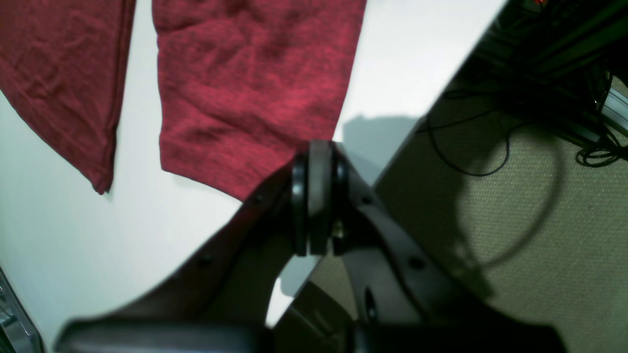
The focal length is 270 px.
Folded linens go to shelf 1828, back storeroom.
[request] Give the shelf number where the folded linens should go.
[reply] Shelf 1828
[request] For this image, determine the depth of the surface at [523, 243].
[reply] Roughly 70.8 cm
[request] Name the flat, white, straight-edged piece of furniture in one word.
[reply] Table
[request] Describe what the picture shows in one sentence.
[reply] A black gripper is held over red fabric lying on a white table, with a carpeted floor and dark cables beside it.
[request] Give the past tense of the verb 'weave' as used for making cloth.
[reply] Wove
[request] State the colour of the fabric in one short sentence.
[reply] The fabric is dark red.
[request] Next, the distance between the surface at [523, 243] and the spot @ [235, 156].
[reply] Roughly 82.9 cm
